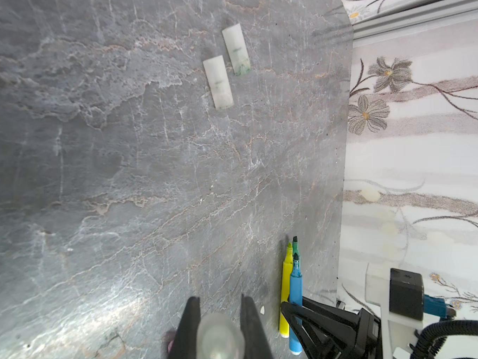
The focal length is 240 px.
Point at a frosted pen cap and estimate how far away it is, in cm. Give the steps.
Pixel: (219, 348)
Opposite edges: (196, 349), (244, 349)
Size in pixels = 244 - 196 = 48 px
Actual size ~ 1.3 cm
Distance from the camera = focal length * actual size / size in pixels = 240 * 1.3 / 48 = 6.5 cm
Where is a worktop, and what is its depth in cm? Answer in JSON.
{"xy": [59, 183], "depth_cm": 11.1}
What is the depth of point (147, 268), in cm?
15.2
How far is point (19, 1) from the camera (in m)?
0.10
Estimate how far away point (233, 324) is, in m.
0.08
